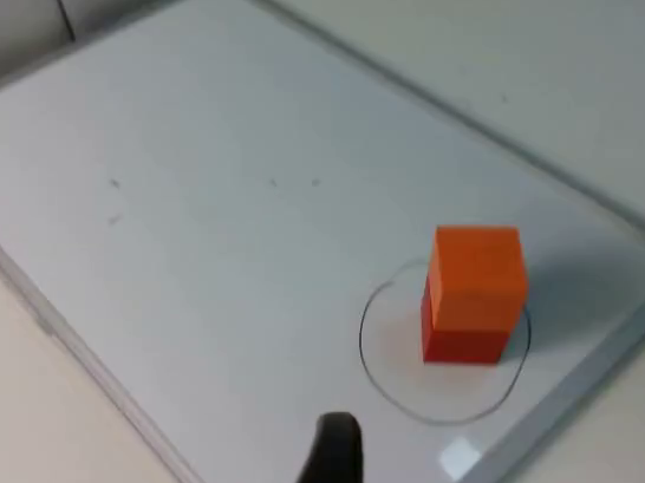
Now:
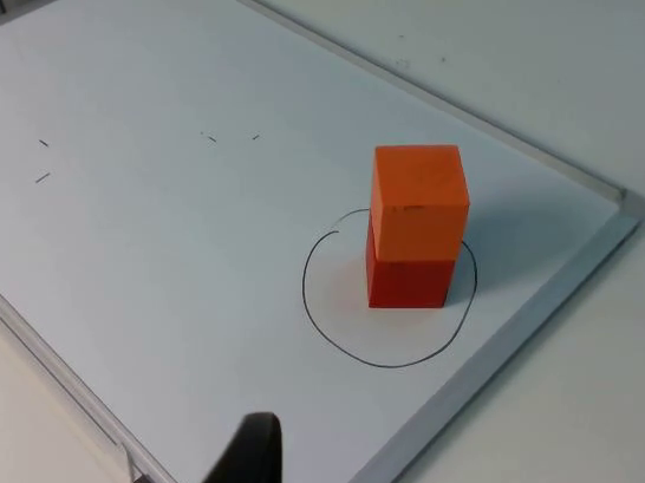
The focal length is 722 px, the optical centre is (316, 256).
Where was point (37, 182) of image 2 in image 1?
[111, 221]
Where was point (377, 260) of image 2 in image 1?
[434, 328]
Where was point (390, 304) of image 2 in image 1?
[444, 360]
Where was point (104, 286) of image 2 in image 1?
[174, 331]
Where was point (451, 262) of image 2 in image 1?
[506, 332]
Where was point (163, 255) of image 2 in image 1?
[228, 301]
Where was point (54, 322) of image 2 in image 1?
[129, 366]
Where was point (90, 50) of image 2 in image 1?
[159, 81]
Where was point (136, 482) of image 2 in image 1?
out of view
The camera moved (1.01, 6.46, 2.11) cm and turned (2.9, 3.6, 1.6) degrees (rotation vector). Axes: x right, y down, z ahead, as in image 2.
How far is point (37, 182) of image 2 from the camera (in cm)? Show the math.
In image 1: (111, 221)
Lens distortion: small
Without the rotation = (111, 221) rotated by (-2.9, -3.6, -1.6) degrees = (61, 264)
Disparity in y = 264 − 182 = 82 px
Pixels from centre = 264 − 256 = 8 px
Depth = (focal length × move down − pixels from centre × move ahead) ÷ disparity = (722 × 6.46 − 8 × 2.11) ÷ 82 = (4664.12 − 16.88) ÷ 82 = 4647.24 ÷ 82 = 56.7 cm
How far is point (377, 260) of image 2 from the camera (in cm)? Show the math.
In image 1: (434, 328)
Lens distortion: small
Without the rotation = (434, 328) rotated by (-2.9, -3.6, -1.6) degrees = (391, 362)
Disparity in y = 362 − 260 = 102 px
Pixels from centre = 362 − 256 = 106 px
Depth = (focal length × move down − pixels from centre × move ahead) ÷ disparity = (722 × 6.46 − 106 × 2.11) ÷ 102 = (4664.12 − 223.66) ÷ 102 = 4440.46 ÷ 102 = 43.5 cm
